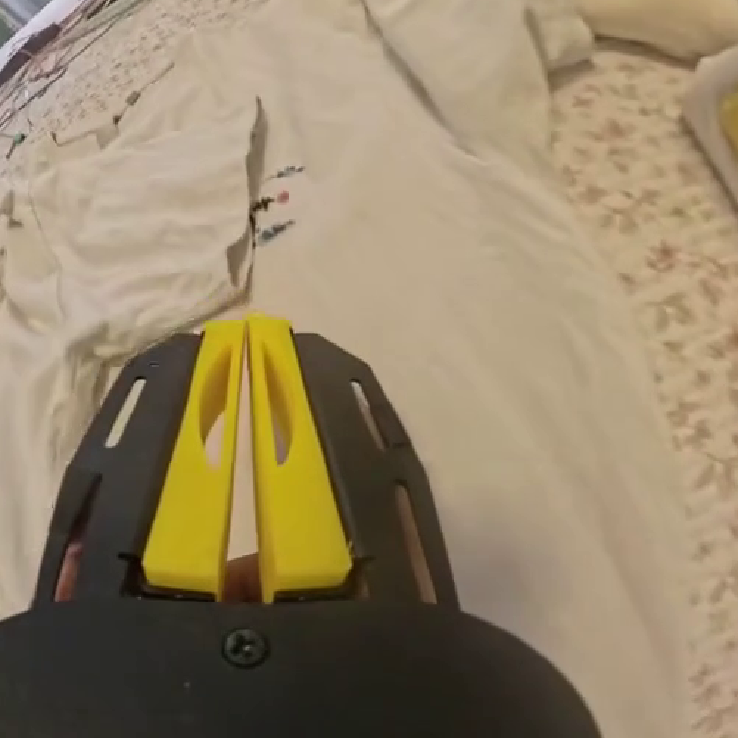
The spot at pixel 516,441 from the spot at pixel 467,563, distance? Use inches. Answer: 2 inches
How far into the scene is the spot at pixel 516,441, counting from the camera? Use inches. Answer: 7 inches
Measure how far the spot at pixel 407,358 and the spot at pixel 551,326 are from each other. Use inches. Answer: 3 inches
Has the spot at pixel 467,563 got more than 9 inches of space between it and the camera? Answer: no
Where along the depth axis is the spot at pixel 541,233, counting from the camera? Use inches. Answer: 7 inches
